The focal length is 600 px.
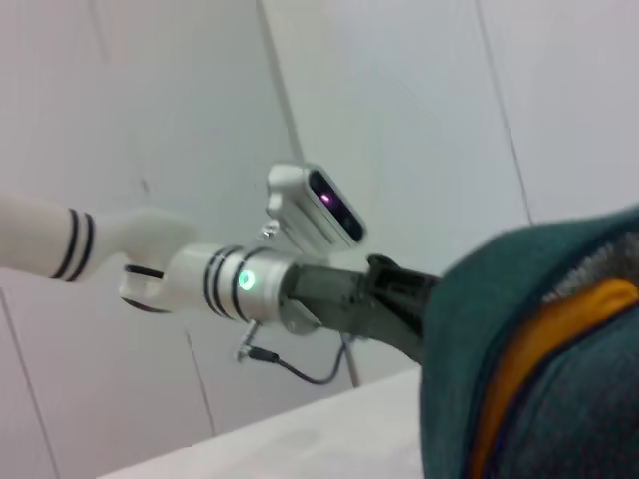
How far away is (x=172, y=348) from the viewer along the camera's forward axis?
4.602ft

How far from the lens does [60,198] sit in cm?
135.0

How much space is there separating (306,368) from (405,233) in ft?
1.925

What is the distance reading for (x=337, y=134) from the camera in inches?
45.43

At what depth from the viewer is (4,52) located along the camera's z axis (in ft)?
4.360

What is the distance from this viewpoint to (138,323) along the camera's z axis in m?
1.386

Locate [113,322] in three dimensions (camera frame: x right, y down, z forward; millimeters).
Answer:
(-480, 185, 1375)

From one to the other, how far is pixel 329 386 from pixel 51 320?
2.147 feet

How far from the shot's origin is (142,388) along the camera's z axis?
139.1 cm

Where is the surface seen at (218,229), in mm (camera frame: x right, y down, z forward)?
(-253, -29, 1420)

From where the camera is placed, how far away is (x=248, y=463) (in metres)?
0.650

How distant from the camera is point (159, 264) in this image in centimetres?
49.1

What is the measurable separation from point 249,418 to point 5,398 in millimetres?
533

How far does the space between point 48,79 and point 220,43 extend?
15.25 inches

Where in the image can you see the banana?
(544,344)
